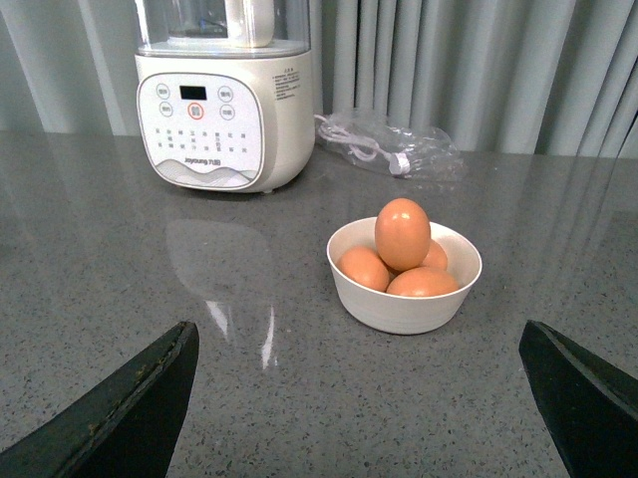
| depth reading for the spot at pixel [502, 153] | 690 mm |
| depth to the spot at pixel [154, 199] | 502 mm |
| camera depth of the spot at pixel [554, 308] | 326 mm |
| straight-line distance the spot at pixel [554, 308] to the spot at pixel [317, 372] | 208 mm |
